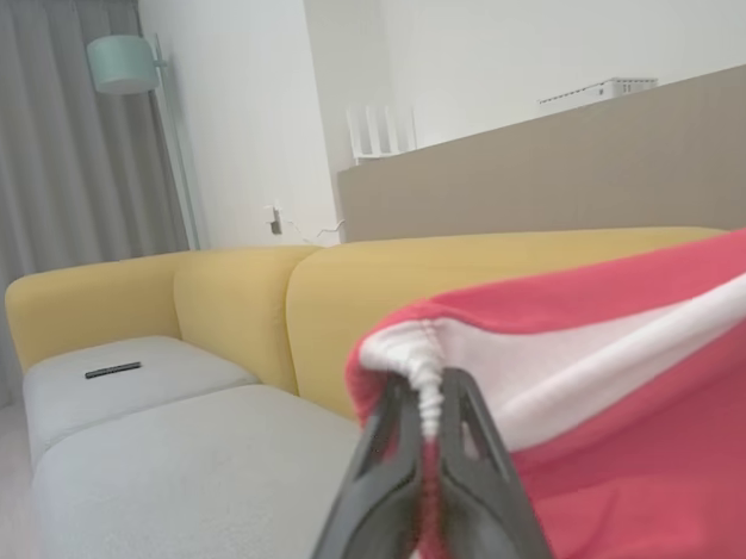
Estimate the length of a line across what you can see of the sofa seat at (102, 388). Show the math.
Physical span ≈ 55.1 cm
Endpoints: (27, 417), (204, 350)
Span in pixels = sqrt((204 - 27)^2 + (417 - 350)^2) = 189 px
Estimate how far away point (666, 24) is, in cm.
112.6
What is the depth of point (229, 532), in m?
0.738
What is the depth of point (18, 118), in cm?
287.0
